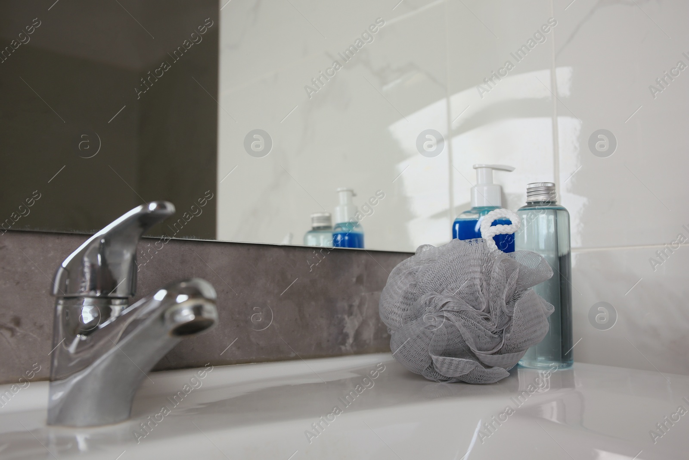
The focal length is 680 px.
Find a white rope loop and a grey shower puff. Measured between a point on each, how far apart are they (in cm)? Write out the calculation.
White rope loop: pixel (498, 228), depth: about 60.6 cm
Grey shower puff: pixel (465, 310), depth: about 53.3 cm
Gap in the image plane: about 7.7 cm
Depth gap = 60.6 - 53.3 = 7.3 cm
Total distance = sqrt(gap in the image plane^2 + depth gap^2) = sqrt(7.7^2 + 7.3^2) = 10.6 cm
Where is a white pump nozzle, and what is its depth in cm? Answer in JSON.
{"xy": [487, 186], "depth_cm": 68.6}
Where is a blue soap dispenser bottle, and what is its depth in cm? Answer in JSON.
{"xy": [483, 207], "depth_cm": 68.4}
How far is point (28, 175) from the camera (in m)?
0.521
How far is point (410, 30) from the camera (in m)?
0.778
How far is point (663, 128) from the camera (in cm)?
61.2
